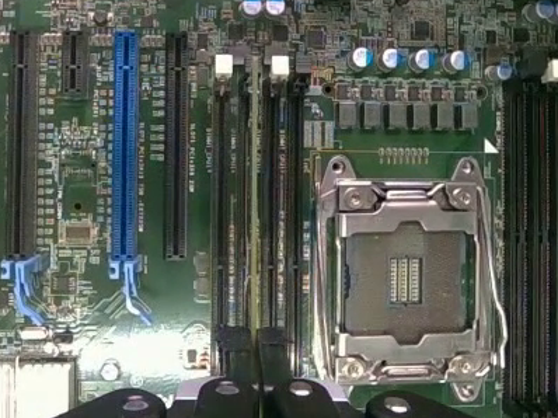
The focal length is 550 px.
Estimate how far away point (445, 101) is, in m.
0.24
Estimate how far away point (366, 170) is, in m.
0.23
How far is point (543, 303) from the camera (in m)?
0.23
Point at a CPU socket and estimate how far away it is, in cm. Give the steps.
Location: (412, 309)
Opposite edges: (408, 381), (410, 179)
Apparent size = sqrt((410 - 408)^2 + (381 - 179)^2) = 202 px
Physical size: about 8.4 cm
Distance = focal length * physical size / apparent size = 550 * 8.4 / 202 = 22.9 cm
